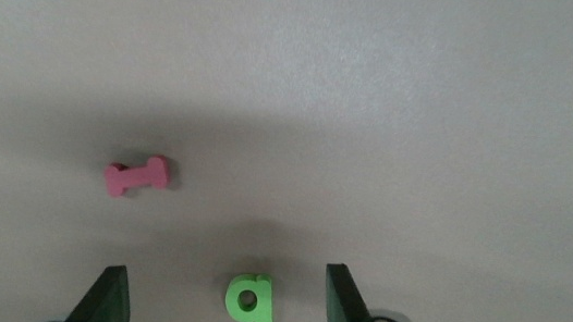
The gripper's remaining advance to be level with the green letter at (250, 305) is 5.5 cm.
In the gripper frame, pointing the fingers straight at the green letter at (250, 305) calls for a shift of 0.9 cm to the right and 4.3 cm down.
